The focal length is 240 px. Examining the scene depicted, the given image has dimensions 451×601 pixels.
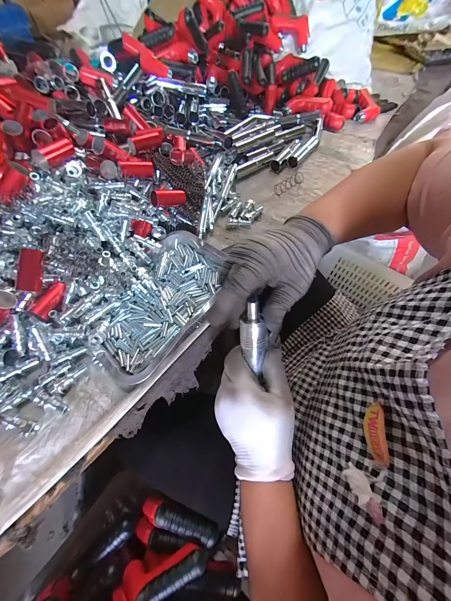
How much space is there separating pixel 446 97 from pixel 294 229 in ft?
2.442

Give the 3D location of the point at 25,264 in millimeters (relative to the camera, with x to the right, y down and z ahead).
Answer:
(-281, -51, 338)

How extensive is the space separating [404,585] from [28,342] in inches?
18.19

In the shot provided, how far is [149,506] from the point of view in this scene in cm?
40.3

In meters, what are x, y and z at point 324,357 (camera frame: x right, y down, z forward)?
(0.138, 0.079, 0.334)

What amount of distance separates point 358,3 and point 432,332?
117.6 centimetres

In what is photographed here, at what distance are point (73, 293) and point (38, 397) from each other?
14.9 cm

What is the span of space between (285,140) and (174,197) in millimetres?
419

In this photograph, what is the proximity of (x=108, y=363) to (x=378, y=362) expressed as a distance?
0.317 meters

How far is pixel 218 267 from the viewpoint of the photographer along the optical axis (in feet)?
1.439

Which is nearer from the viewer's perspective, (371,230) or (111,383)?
(371,230)

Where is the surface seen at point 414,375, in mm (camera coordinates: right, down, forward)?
(114, 45, 145)

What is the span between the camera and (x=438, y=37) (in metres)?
1.012

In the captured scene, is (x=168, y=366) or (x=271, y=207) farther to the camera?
(x=271, y=207)

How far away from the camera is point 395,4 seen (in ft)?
3.689

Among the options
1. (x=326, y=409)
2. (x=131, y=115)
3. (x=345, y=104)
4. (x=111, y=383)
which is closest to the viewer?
(x=326, y=409)

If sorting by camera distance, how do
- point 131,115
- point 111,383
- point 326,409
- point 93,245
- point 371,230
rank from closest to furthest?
point 326,409
point 371,230
point 111,383
point 93,245
point 131,115

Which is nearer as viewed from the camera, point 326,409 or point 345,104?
point 326,409

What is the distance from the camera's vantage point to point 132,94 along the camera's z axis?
0.640 m

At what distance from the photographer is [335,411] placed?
0.222m

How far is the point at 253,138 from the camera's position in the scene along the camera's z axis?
621 millimetres

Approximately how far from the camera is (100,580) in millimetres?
380

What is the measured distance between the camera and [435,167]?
25.8 centimetres
